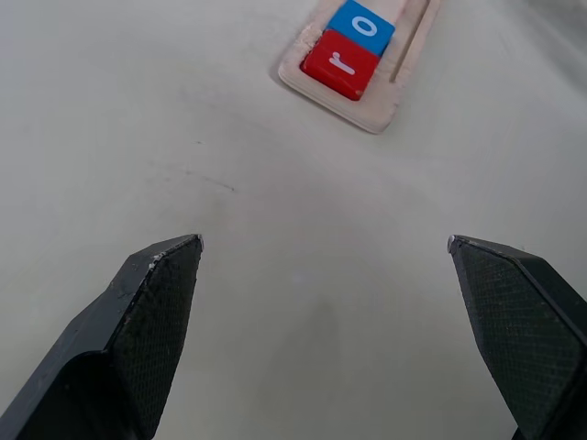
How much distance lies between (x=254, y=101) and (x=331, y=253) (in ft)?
0.248

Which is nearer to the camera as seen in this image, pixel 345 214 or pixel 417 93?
pixel 345 214

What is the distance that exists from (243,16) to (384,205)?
117 millimetres

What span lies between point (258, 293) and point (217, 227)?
0.028m

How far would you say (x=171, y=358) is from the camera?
79 mm

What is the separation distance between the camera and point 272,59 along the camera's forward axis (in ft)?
0.568

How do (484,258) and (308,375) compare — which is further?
(308,375)

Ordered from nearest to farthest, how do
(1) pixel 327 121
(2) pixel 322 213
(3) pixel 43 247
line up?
(3) pixel 43 247
(2) pixel 322 213
(1) pixel 327 121

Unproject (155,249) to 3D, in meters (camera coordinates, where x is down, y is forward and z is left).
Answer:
(0.006, 0.081, 0.031)

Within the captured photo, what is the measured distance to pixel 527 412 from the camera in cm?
6.8

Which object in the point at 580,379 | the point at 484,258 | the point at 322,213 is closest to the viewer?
the point at 580,379

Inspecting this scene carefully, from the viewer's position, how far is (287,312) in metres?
0.125

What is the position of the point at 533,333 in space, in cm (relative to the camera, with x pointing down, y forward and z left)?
(2.1, 6.6, -4.5)

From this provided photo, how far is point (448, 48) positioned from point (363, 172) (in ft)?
0.366

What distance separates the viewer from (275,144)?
15.3 centimetres

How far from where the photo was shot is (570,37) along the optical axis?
0.261 m

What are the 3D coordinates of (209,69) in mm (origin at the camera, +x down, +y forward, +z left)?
(-67, 159, 37)

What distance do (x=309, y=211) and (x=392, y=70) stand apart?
0.313 ft

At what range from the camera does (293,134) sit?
6.24 inches

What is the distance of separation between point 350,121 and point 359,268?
7.2 cm

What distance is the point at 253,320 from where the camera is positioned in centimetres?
11.8

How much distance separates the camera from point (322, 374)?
12.0cm

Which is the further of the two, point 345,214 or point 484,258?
point 345,214
